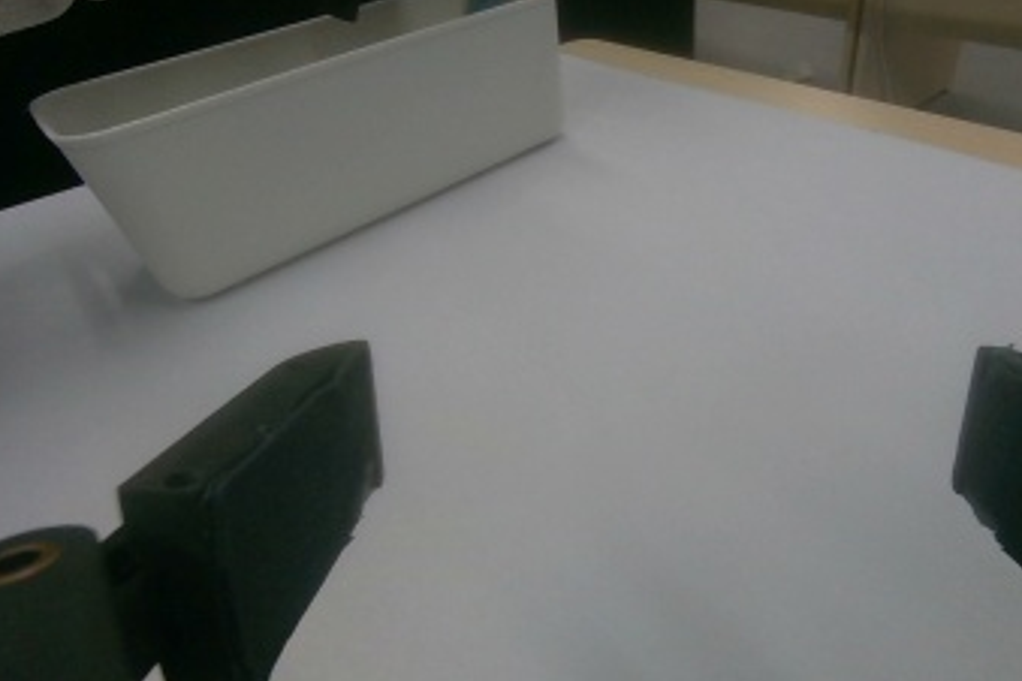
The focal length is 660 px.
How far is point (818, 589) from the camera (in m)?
0.193
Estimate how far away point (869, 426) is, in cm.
23.7
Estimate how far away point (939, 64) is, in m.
2.017
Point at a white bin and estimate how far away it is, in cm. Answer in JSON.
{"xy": [248, 146], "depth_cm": 31.6}
